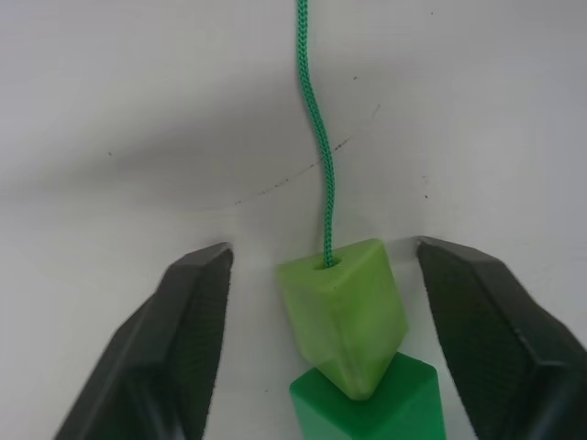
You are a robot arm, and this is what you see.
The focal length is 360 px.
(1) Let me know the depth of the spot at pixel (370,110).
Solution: ~3.7 in.
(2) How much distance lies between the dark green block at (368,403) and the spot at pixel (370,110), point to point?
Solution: ~2.8 in.
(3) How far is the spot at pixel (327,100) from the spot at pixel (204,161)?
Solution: ~1.4 in.
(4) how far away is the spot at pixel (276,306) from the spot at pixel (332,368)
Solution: ~1.0 in.
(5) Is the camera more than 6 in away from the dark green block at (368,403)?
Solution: No.
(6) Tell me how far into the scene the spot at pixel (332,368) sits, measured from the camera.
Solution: ~3.3 in.
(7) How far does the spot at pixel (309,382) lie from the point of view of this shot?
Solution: ~3.7 in.
